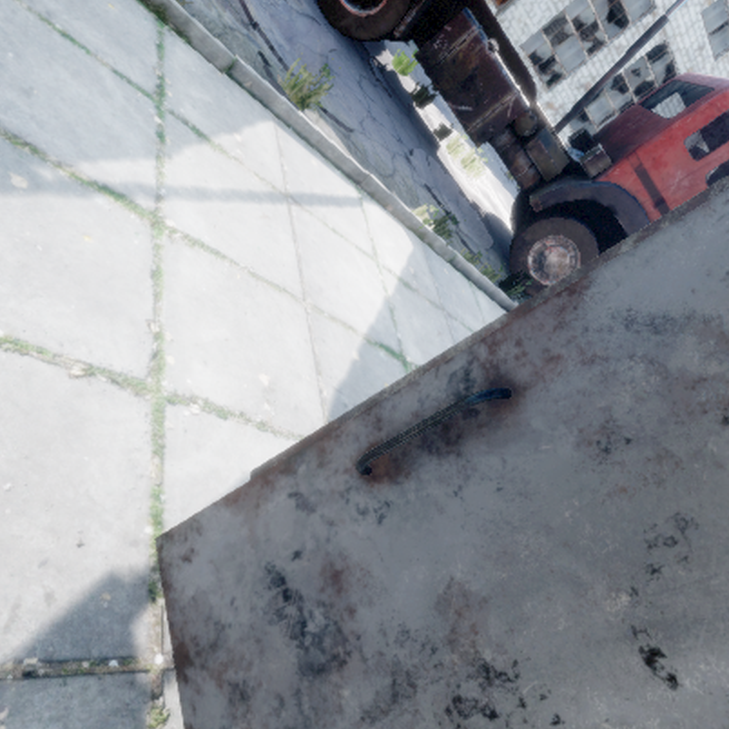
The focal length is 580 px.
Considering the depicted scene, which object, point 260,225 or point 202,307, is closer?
point 202,307

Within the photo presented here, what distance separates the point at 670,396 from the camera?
106 cm

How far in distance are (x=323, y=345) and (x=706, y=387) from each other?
8.73 feet

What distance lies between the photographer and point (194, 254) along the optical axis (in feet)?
9.92

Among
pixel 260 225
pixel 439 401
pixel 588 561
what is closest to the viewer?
pixel 588 561

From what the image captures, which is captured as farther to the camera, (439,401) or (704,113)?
(704,113)

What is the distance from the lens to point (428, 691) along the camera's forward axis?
1.24 metres

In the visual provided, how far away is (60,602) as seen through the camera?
1712 mm

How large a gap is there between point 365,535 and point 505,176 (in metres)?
13.9

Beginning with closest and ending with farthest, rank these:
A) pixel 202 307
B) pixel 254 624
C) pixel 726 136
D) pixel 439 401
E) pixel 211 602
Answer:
pixel 439 401 → pixel 254 624 → pixel 211 602 → pixel 202 307 → pixel 726 136

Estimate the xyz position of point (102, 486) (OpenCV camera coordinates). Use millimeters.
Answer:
(-864, 410, 1993)

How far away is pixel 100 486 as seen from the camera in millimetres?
1989

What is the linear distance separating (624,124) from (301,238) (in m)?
7.09

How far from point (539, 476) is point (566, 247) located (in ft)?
25.1

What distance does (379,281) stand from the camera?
4.69 metres

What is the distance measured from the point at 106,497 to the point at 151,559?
25 centimetres

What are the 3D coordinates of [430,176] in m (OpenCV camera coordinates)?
(0.92, -2.53, 7.86)

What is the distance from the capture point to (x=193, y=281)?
2902 millimetres

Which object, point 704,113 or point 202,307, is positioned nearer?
point 202,307

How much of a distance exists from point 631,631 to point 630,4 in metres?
46.5

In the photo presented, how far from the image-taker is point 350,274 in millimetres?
4340

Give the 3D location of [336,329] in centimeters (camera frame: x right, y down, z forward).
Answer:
(-17, -22, 375)

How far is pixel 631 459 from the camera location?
107 cm
